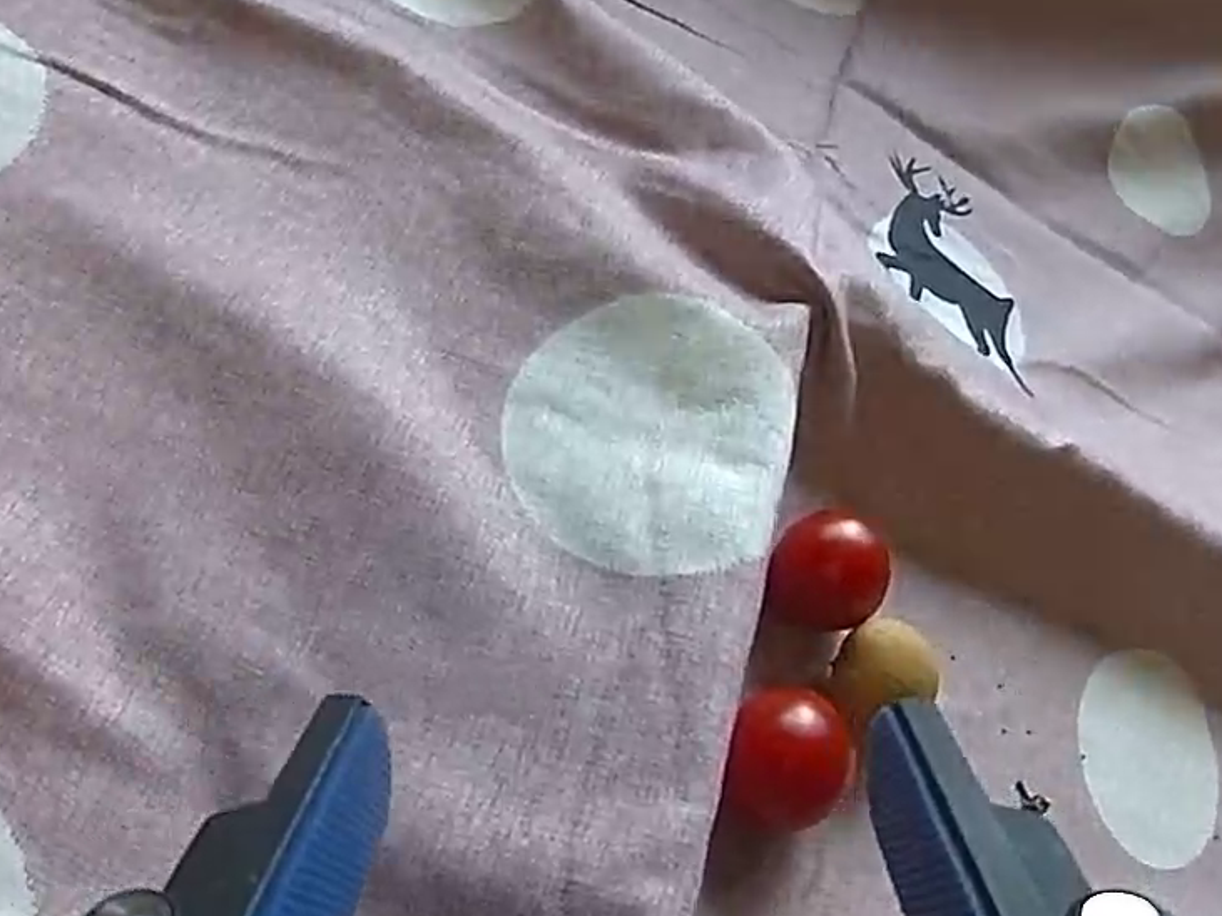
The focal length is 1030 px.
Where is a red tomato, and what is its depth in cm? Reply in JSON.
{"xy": [831, 569], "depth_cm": 22.3}
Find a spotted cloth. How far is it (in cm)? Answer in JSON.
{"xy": [600, 40], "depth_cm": 29.3}
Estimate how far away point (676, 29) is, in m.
0.343
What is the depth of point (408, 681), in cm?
17.5
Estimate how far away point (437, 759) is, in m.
0.167
